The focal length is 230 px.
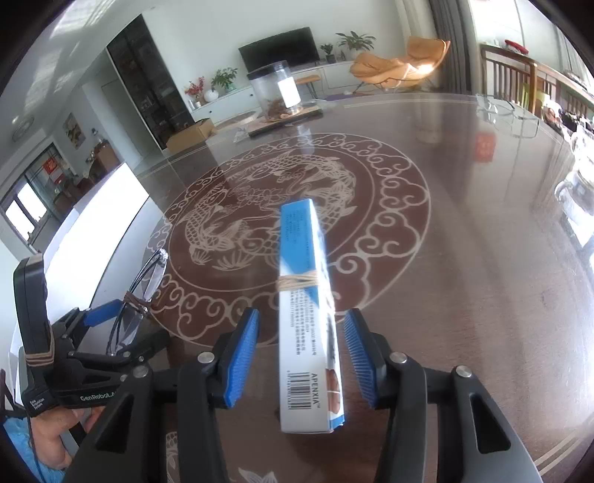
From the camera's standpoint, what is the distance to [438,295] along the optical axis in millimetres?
138

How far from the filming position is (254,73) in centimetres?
33.2

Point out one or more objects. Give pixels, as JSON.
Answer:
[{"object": "glasses", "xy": [139, 305]}]

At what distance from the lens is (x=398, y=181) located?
0.218 metres

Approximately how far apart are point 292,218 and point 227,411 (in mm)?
147

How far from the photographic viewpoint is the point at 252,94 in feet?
7.318

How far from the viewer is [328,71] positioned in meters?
1.946

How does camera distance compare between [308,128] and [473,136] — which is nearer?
[473,136]

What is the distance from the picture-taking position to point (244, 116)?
7.647 feet

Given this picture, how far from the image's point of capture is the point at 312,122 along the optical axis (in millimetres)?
388

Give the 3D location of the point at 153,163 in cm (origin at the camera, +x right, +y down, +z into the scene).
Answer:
(-225.6, -141.1, 277.0)

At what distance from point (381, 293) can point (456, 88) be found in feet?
8.806

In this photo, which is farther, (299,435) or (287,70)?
(287,70)

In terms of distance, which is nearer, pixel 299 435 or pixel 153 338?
pixel 299 435

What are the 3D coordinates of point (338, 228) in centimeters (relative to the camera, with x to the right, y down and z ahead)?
(3.4, -2.4, 20.2)

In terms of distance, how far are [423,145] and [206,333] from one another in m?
0.336

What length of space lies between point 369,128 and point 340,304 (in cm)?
29.6

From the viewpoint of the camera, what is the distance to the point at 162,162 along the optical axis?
58.0 cm
